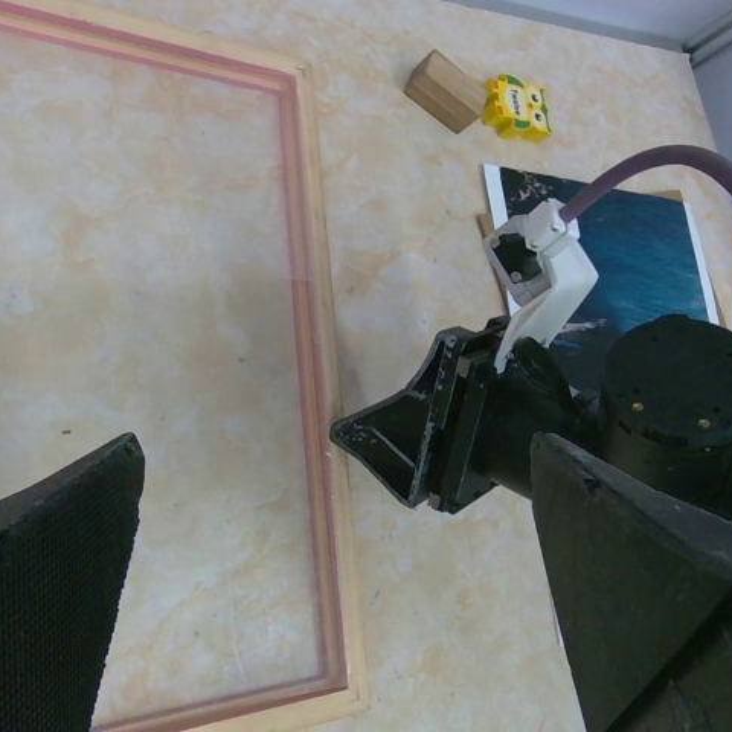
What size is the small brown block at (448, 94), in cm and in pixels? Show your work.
True span ~ 6.5 cm
Edges: (415, 67), (478, 118)
Span in pixels = sqrt((478 - 415)**2 + (118 - 67)**2) = 81 px
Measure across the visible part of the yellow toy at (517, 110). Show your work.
True span ~ 5.3 cm
Edges: (515, 137), (521, 81)
Span in pixels = sqrt((521 - 515)**2 + (137 - 81)**2) = 56 px
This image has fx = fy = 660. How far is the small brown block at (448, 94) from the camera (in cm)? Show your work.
Distance from the camera = focal length * true span / span in pixels = 660 * 6.5 / 81 = 53.0 cm
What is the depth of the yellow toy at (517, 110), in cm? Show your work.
Distance from the camera = focal length * true span / span in pixels = 660 * 5.3 / 56 = 62.5 cm
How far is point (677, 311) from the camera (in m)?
0.66
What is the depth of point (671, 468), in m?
0.24
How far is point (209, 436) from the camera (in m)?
0.40
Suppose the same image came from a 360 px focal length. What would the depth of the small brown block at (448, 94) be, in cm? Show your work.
Distance from the camera = focal length * true span / span in pixels = 360 * 6.5 / 81 = 28.9 cm
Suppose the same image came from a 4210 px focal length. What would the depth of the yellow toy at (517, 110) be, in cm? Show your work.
Distance from the camera = focal length * true span / span in pixels = 4210 * 5.3 / 56 = 398.4 cm
